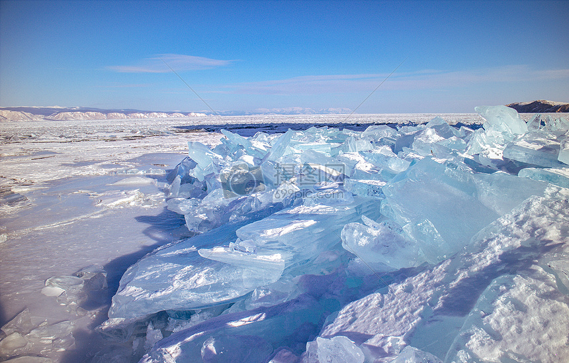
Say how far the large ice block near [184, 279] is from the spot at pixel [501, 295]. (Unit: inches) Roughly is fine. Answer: 71 in.
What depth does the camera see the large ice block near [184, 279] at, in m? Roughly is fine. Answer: 2.20 m.
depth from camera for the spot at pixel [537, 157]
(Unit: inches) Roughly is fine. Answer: 115 in.
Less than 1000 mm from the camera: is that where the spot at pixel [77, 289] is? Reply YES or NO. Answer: NO.
